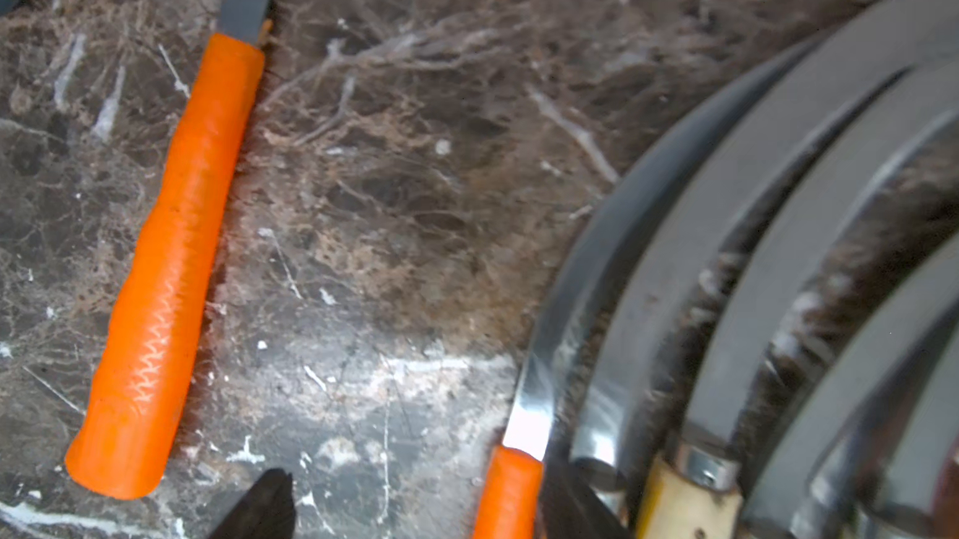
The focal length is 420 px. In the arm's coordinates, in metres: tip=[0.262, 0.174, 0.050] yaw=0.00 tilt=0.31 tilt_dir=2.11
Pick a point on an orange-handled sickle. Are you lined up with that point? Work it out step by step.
Orange-handled sickle: at (173, 269)
Going straight down, the gripper lands at: (442, 394)
Gap right in the picture ≈ -0.080 m
Gap up in the picture ≈ 0.039 m
Picture right, in the arm's axes = (cos(yaw), sin(yaw)) = (cos(0.00), sin(0.00)) = (1.000, 0.000)
Picture up, in the arm's axes = (-sin(yaw), cos(yaw)) = (0.000, 1.000)
Move = gap right × picture right + gap up × picture up = -0.080 × (1.000, 0.000) + 0.039 × (0.000, 1.000) = (-0.080, 0.039) m
New position = tip + move = (0.262, 0.174) + (-0.080, 0.039) = (0.182, 0.213) m
Length of the move = √((-0.080)² + 0.039²) = 0.089 m
Lined up (within 0.02 m)? 0.089 ≥ 0.02, so no
